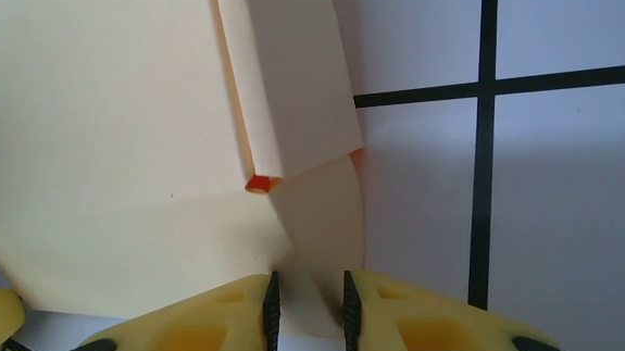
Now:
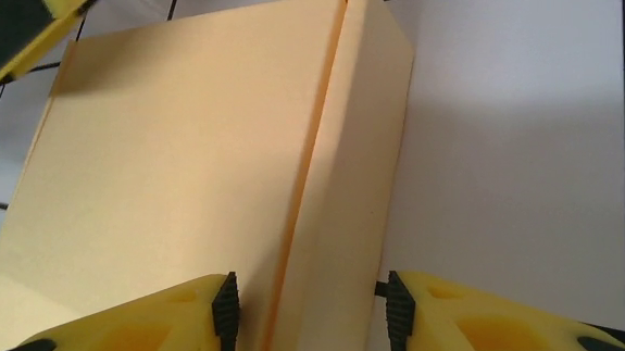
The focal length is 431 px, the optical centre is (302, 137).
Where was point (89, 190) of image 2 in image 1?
out of view
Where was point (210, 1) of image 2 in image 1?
hidden
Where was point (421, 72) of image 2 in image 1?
hidden
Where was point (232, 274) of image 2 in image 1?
on the gripper
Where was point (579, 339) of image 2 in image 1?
on the gripper
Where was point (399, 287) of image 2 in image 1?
on the gripper
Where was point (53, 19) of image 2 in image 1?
out of view
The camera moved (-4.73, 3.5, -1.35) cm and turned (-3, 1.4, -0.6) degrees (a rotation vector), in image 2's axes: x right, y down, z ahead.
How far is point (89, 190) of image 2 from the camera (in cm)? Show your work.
Same point in image 1: out of view, so can't triangulate
Estimated depth ≈ 14.2 cm
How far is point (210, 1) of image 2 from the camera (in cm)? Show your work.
Same point in image 1: hidden, so can't triangulate
Estimated depth ≈ 21.6 cm
